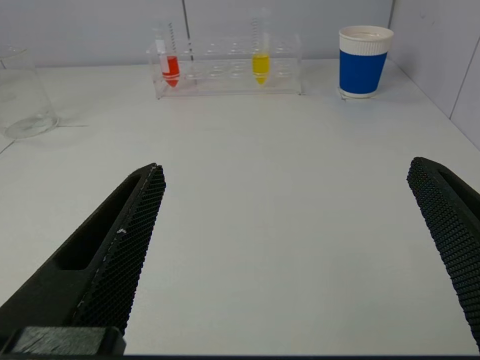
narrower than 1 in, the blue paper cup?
No
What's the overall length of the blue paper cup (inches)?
Around 4.3 in
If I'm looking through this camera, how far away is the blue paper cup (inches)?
Around 17.4 in
